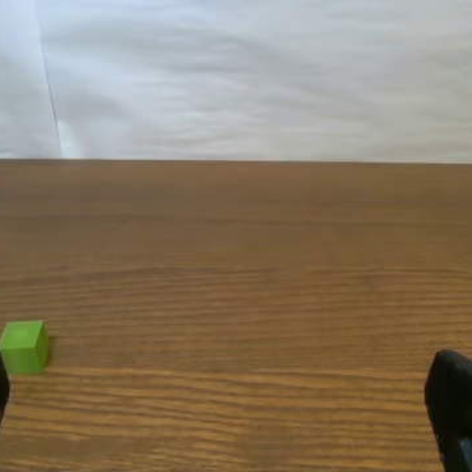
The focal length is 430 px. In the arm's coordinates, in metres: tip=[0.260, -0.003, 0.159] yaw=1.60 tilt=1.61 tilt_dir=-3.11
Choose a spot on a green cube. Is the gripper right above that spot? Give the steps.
Green cube: pixel (22, 346)
Where the gripper would land: below the picture
Offset right in the picture ≈ -0.142 m
Offset up in the picture ≈ 0.134 m
Picture right, in the arm's axes = (cos(yaw), sin(yaw)) = (cos(1.60), sin(1.60)) = (-0.029, 1.000)
Picture up, in the arm's axes = (-sin(yaw), cos(yaw)) = (-1.000, -0.029)
Move = offset right × picture right + offset up × picture up = -0.142 × (-0.029, 1.000) + 0.134 × (-1.000, -0.029) = (-0.130, -0.146) m
New position = tip + move = (0.260, -0.003) + (-0.130, -0.146) = (0.130, -0.149) m
Length of the move = √((-0.130)² + (-0.146)²) = 0.195 m
Lined up (within 0.02 m)? 0.195 ≥ 0.02, so no
